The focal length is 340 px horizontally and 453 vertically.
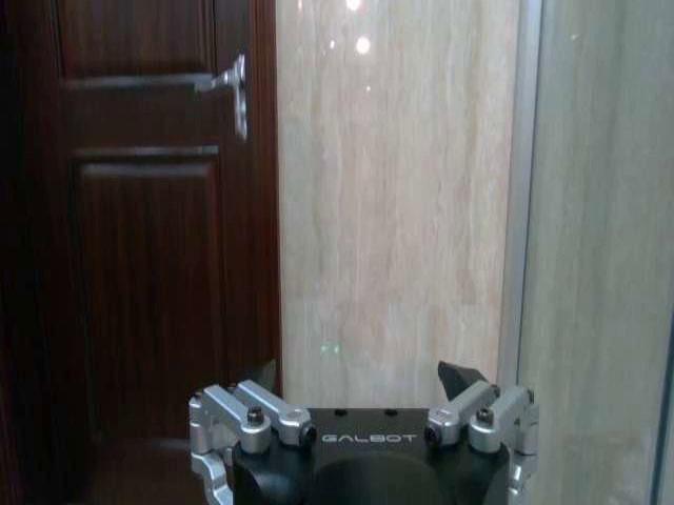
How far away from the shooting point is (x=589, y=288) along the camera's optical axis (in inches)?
19.61

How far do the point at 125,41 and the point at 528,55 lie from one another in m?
0.95

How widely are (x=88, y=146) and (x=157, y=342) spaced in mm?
436

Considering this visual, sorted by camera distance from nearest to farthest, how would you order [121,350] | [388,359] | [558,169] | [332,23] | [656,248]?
[656,248], [558,169], [332,23], [388,359], [121,350]

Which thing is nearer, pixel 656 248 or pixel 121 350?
pixel 656 248

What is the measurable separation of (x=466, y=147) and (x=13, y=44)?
1153 millimetres

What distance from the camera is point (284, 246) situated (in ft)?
2.54

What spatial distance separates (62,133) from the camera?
35.58 inches

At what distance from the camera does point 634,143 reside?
1.375ft

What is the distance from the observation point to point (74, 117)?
0.90 meters

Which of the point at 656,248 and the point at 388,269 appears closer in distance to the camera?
the point at 656,248

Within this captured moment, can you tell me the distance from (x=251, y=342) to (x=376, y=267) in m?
0.39

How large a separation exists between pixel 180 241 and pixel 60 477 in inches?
27.76

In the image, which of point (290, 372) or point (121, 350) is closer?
point (290, 372)

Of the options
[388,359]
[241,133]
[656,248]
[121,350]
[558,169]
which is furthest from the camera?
[121,350]

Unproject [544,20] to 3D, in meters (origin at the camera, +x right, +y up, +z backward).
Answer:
(0.387, 0.337, -0.637)

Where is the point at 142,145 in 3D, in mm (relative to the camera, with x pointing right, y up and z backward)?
(-521, 221, -886)

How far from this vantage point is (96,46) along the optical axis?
0.87 metres

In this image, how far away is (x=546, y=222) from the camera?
25.03 inches

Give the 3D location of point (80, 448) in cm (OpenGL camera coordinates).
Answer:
(-79.3, -43.7, -102.1)

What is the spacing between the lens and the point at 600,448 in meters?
0.45

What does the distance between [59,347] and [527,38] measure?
1335 mm

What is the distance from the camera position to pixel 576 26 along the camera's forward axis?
556mm
